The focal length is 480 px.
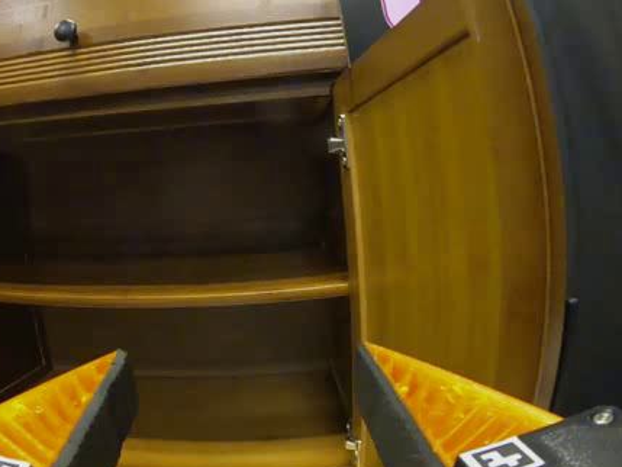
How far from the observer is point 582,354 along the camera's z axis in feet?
3.374

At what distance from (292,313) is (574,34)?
1.034 m

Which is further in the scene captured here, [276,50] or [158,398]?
[158,398]

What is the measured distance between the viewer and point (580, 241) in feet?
3.439

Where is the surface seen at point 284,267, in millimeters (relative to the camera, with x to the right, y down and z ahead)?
(-33, 51, 601)

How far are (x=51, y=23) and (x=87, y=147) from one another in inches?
16.51

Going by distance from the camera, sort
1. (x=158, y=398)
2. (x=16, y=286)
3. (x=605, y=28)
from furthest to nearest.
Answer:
(x=605, y=28), (x=158, y=398), (x=16, y=286)

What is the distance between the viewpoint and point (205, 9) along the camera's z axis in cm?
41.3

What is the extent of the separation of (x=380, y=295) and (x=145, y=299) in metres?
0.237

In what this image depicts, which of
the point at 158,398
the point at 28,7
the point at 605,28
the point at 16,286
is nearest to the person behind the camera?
the point at 28,7

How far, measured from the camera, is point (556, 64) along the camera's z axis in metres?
1.056

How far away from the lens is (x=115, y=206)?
806 millimetres

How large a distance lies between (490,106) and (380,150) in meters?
0.160

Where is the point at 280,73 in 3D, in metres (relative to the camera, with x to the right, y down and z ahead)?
(-0.027, -0.176, 0.423)

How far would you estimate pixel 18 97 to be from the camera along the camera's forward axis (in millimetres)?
401

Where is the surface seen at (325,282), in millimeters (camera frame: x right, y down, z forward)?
(17, 60, 498)

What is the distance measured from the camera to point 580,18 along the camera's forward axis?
0.927m

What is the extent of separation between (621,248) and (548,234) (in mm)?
984

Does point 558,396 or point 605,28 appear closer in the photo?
point 605,28

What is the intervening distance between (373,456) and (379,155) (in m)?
0.377

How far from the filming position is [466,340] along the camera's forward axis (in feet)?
0.838

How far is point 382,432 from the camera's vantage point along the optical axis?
12.8 centimetres

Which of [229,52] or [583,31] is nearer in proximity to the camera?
[229,52]
